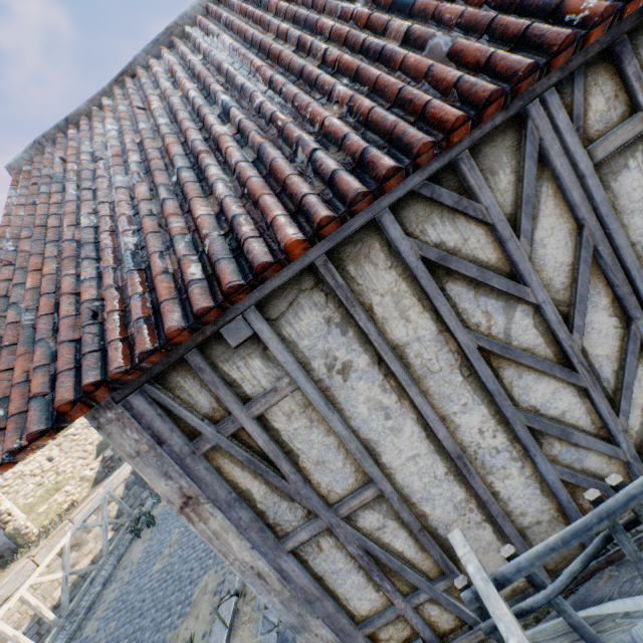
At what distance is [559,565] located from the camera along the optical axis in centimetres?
221

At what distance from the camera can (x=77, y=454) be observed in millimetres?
16547

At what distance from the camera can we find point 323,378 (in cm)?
188

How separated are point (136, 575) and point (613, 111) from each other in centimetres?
888

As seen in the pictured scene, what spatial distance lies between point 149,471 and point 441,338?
6.29 feet

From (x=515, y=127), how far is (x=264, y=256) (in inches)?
56.6

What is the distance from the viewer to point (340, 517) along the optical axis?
6.72 feet

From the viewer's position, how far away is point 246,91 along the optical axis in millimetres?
2430

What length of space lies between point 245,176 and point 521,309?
1.79 metres

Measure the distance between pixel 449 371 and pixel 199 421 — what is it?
4.91 ft

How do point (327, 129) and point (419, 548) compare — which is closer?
point (327, 129)

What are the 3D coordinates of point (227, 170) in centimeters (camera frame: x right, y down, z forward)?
(-63, -101, 214)

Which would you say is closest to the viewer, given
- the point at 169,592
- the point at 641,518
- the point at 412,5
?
the point at 641,518

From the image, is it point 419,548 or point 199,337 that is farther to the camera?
point 419,548

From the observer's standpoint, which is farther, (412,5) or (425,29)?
(412,5)

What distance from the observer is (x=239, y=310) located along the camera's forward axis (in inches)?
68.4

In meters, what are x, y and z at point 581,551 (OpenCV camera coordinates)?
(1.77, 1.57, 2.19)

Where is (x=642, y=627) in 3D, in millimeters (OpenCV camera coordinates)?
(1846, 1759, 1849)

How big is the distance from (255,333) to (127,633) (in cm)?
602

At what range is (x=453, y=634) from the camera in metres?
2.29

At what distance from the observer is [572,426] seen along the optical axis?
6.56 ft

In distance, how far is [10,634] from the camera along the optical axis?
5273mm

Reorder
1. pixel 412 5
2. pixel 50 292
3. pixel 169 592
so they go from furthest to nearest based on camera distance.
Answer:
1. pixel 169 592
2. pixel 50 292
3. pixel 412 5
